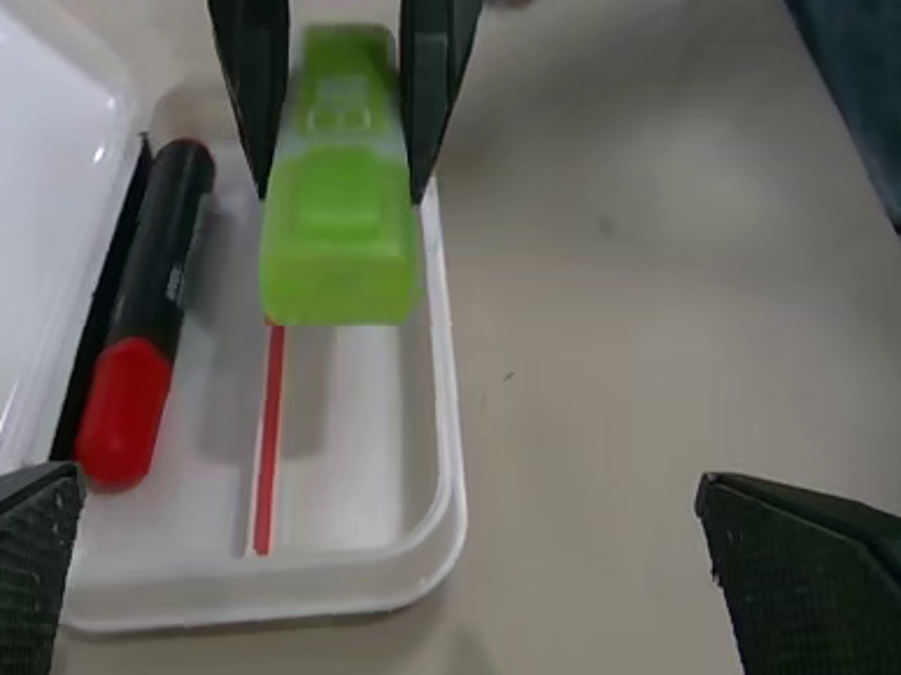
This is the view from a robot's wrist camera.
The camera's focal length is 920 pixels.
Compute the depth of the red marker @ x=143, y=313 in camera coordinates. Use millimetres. 214 mm, roughly.
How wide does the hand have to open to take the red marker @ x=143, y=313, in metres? 0.016 m or so.
